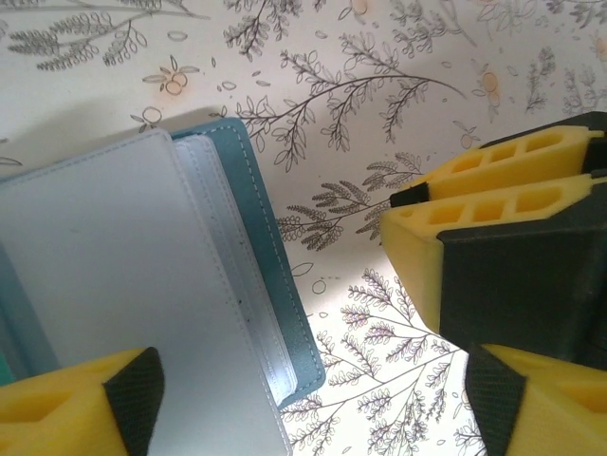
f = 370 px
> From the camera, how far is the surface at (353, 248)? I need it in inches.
Somewhere near 6.4 inches.
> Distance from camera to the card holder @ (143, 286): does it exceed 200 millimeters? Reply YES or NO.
NO
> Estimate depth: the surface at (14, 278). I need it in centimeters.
That's 9.5 centimeters.
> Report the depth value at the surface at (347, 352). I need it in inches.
Looks like 6.3 inches.
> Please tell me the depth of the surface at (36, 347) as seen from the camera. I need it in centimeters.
It's roughly 9.7 centimeters from the lens.
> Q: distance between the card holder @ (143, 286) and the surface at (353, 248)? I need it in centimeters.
Around 9.0 centimeters.
